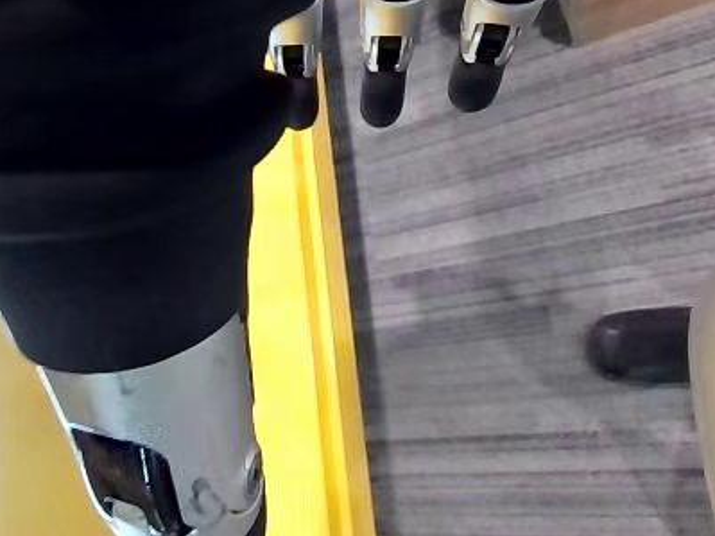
Question: Tell me the depth offset from the spot at pixel (167, 77) to the spot at pixel (402, 151). Give it in mm. Answer in a sentence.
Answer: The front-to-back separation from the spot at pixel (167, 77) back to the spot at pixel (402, 151) is 630 mm.

Question: Tell me the depth offset from the spot at pixel (162, 172) to the spot at pixel (549, 251). Give it in mm. Answer in a sentence.
Answer: The front-to-back separation from the spot at pixel (162, 172) back to the spot at pixel (549, 251) is 557 mm.

Question: Tell me the depth offset from the spot at pixel (29, 330) to the spot at pixel (409, 205). Give it in mm. Answer in a sentence.
Answer: The front-to-back separation from the spot at pixel (29, 330) back to the spot at pixel (409, 205) is 610 mm.

Question: Estimate the distance from the camera to the spot at pixel (536, 51). Give it in mm. Answer in a sentence.
Answer: The distance from the camera to the spot at pixel (536, 51) is 634 mm.

Question: What is the true 3D distance from the spot at pixel (409, 205) to the spot at pixel (549, 251) (mm)? Answer in a sentence.
Answer: The distance from the spot at pixel (409, 205) to the spot at pixel (549, 251) is 163 mm.

